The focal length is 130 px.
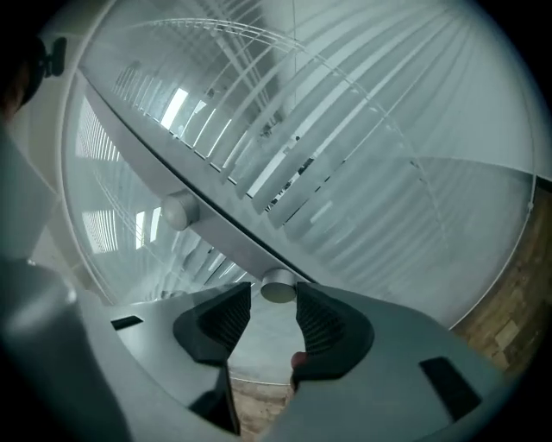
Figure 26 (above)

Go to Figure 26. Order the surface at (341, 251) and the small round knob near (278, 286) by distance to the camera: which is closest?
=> Of the surface at (341, 251) and the small round knob near (278, 286), the shallower in depth is the small round knob near (278, 286).
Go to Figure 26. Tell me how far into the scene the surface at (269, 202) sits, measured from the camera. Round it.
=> The depth of the surface at (269, 202) is 0.12 m.
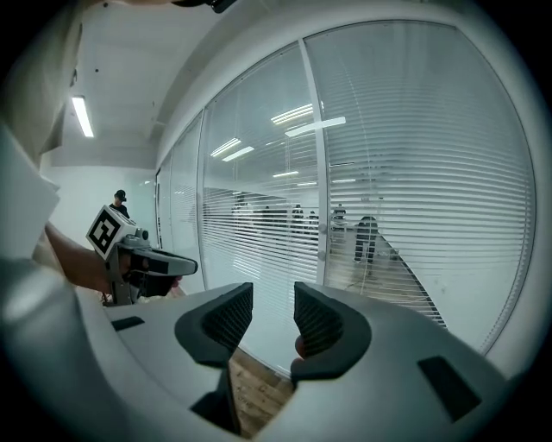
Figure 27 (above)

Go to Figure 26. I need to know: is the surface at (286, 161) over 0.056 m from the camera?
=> yes
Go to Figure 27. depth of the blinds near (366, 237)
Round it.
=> Measured from the camera, the blinds near (366, 237) is 0.40 m away.
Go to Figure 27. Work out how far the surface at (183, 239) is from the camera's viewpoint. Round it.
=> Along the camera's viewing axis, the surface at (183, 239) is 1.40 m out.
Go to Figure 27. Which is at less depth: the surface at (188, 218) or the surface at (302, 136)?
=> In the comparison between the surface at (188, 218) and the surface at (302, 136), the closer to the camera is the surface at (302, 136).
